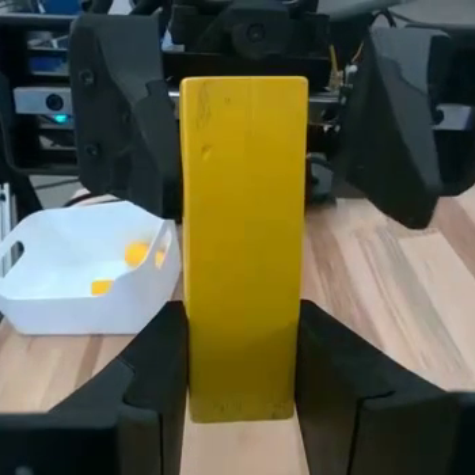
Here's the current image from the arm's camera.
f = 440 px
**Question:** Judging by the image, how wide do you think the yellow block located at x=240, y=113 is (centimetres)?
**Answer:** Around 2.4 cm across.

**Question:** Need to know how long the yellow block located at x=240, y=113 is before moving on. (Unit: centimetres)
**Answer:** around 7.2 cm

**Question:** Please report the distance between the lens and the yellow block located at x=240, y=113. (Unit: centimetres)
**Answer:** 8.6 cm or so.

